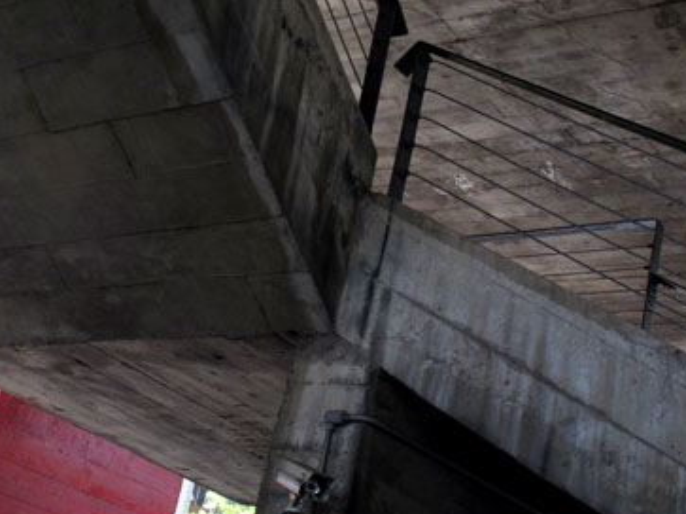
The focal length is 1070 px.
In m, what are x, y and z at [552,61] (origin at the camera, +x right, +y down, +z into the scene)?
(1.46, -1.36, 7.48)

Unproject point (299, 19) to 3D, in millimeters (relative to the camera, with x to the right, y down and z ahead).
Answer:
(-192, -1047, 4739)

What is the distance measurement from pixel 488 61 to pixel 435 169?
1.65 metres

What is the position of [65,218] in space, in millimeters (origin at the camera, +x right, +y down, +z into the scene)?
(-1301, -181, 5029)

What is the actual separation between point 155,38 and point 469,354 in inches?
83.8

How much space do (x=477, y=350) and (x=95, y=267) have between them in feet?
6.20

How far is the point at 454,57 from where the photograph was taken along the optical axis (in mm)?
5489

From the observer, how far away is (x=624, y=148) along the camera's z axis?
26.8ft

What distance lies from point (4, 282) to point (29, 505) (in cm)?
323

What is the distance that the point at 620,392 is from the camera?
4.96 m

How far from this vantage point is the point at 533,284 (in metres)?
5.23

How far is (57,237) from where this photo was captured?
5126mm

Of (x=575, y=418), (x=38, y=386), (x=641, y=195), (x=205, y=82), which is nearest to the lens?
(x=205, y=82)

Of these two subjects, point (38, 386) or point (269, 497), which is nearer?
point (269, 497)

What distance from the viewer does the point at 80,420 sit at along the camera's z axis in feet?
24.1

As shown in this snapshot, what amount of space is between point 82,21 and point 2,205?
4.22 feet

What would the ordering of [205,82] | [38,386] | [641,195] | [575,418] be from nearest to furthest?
[205,82] < [575,418] < [38,386] < [641,195]

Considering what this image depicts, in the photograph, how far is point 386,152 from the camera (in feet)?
30.0

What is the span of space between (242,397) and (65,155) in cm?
203

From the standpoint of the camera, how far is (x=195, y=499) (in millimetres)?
37622

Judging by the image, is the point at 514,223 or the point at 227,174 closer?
the point at 227,174

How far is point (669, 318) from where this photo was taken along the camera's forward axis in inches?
414

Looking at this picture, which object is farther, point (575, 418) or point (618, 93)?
point (618, 93)
